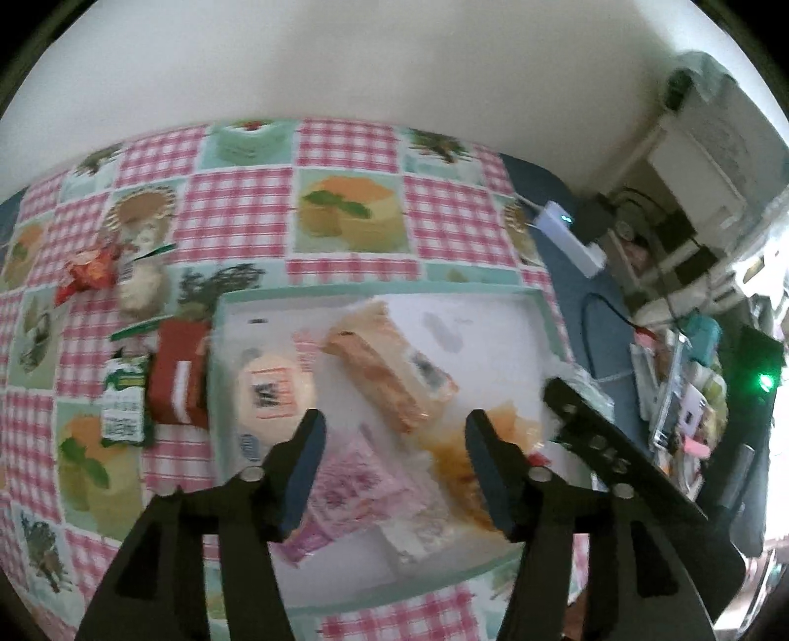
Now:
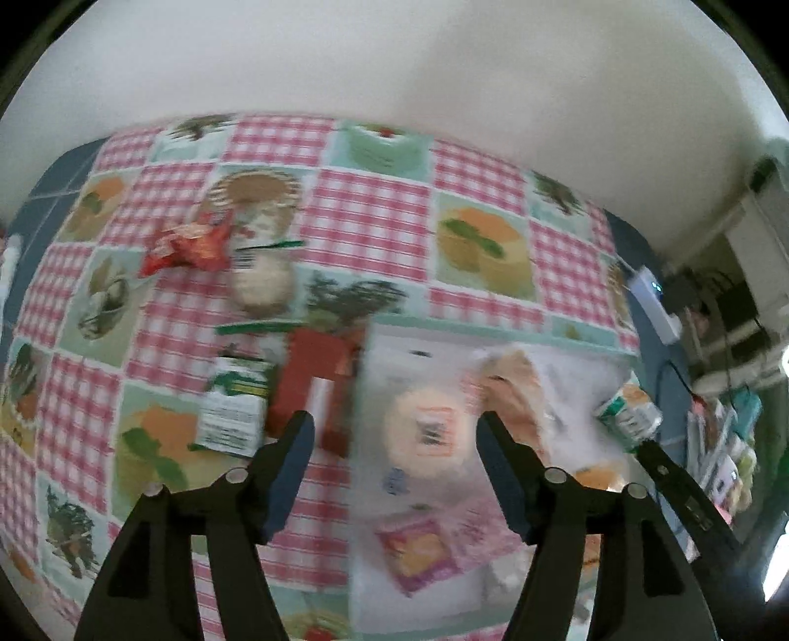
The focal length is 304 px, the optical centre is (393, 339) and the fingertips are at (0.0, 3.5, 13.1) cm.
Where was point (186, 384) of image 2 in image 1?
[97, 391]
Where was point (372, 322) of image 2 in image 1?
[221, 302]
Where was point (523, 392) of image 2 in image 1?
[372, 343]
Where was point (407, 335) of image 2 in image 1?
[253, 308]
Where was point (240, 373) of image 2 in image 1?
[125, 369]
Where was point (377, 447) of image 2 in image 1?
[229, 417]
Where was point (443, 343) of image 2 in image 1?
[291, 309]
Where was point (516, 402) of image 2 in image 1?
[367, 354]
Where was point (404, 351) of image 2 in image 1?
[245, 322]
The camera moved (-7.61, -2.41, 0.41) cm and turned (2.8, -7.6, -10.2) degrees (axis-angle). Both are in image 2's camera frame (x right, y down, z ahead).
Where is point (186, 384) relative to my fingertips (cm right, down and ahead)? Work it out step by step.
Same point in image 1: (97, 391)
Lens distortion: too large to triangulate
Estimated depth ≈ 18.3 cm
Right of the camera ≈ -15.1 cm
Down from the camera ≈ 3.3 cm
Offset = (right, down, depth) - fingertips = (-15.1, 3.3, 18.3) - (0.0, 3.5, 13.1) = (-15.1, -0.2, 5.2) cm
Between the fingers? no
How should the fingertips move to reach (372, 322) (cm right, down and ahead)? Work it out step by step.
Same point in image 1: (221, 302)
Lens distortion: too large to triangulate
Estimated depth ≈ 19.7 cm
Right of the camera = (x - centre x) × depth / focal length = (372 - 393) × 19.7 / 304 = -1.4 cm
Down from the camera = (y - centre y) × depth / focal length = (322 - 339) × 19.7 / 304 = -1.1 cm
Offset = (right, down, depth) - fingertips = (-1.4, -1.1, 19.7) - (0.0, 3.5, 13.1) = (-1.4, -4.6, 6.6) cm
Between the fingers? no
